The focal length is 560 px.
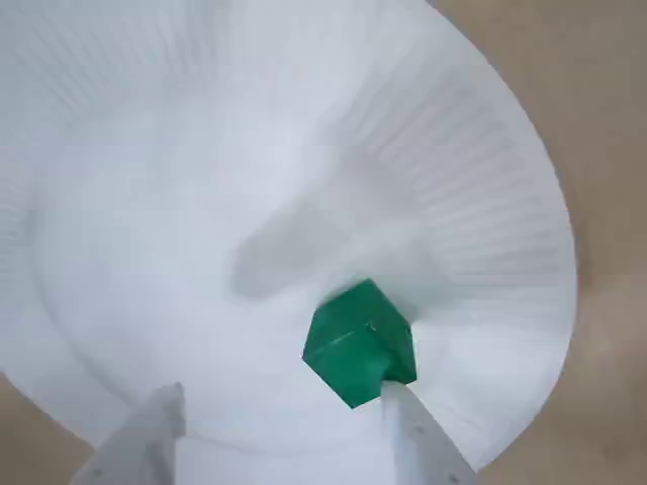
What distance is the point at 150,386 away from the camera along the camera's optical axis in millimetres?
167

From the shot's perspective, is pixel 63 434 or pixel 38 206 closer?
pixel 38 206

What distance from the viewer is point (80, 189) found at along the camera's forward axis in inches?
5.37

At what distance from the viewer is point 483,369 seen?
148 millimetres

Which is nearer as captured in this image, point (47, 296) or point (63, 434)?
point (47, 296)

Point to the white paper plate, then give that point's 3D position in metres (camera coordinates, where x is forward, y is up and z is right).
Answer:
(202, 202), at (0.136, 0.009, -0.041)

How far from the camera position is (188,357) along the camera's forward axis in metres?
0.16

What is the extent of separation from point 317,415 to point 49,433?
0.17m

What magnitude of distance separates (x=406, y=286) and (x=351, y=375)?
0.03 m

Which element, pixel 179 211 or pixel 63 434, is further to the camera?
pixel 63 434

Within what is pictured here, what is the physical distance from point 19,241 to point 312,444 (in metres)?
0.12

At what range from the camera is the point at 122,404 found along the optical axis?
0.17 meters

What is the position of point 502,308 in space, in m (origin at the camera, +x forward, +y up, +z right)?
(0.136, -0.018, 0.035)

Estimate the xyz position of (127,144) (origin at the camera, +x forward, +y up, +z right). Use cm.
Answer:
(12.8, 2.4, -6.0)

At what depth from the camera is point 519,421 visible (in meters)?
0.15

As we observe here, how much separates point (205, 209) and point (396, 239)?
4.9 cm

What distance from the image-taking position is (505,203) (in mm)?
123

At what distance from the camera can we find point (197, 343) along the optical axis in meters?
0.16
